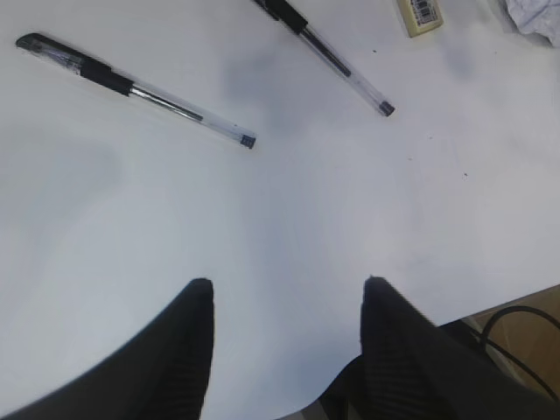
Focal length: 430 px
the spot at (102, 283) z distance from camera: 0.275m
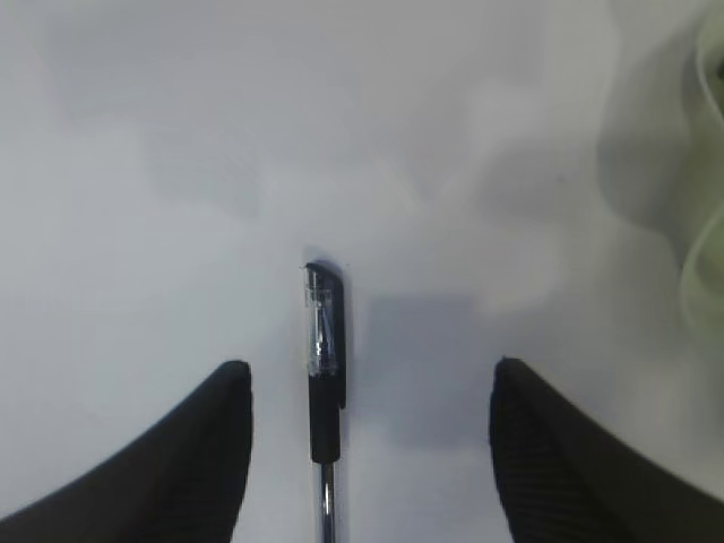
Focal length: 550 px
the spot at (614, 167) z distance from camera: 0.203m
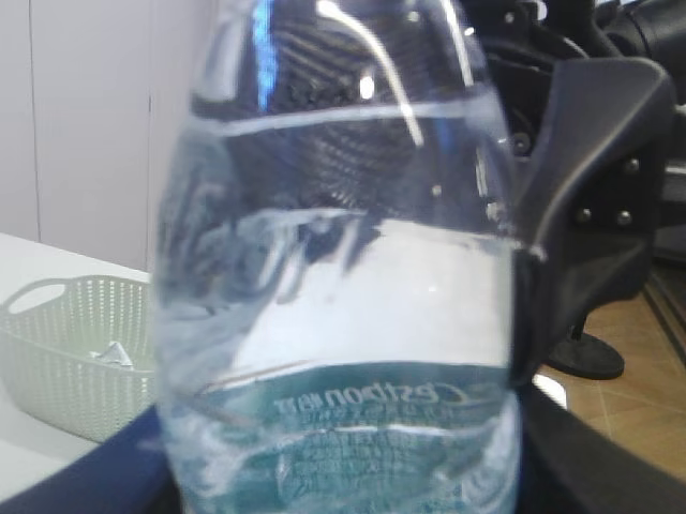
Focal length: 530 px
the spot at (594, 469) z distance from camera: 0.070m
